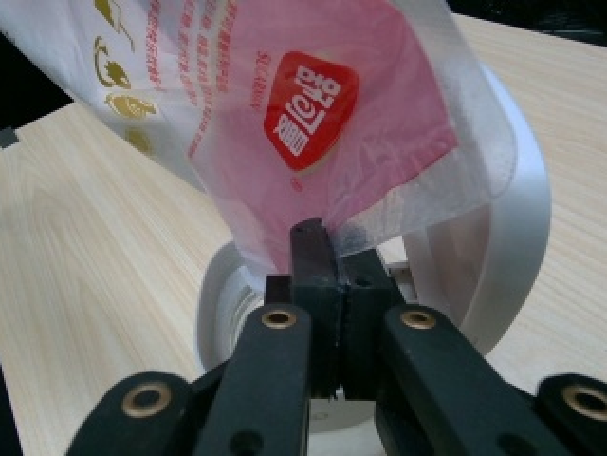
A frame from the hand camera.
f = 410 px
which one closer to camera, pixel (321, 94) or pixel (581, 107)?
pixel (321, 94)

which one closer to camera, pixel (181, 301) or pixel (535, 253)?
pixel (535, 253)

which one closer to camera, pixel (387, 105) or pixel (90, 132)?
pixel (387, 105)

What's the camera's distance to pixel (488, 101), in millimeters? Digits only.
68

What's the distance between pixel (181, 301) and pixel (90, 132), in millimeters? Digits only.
288

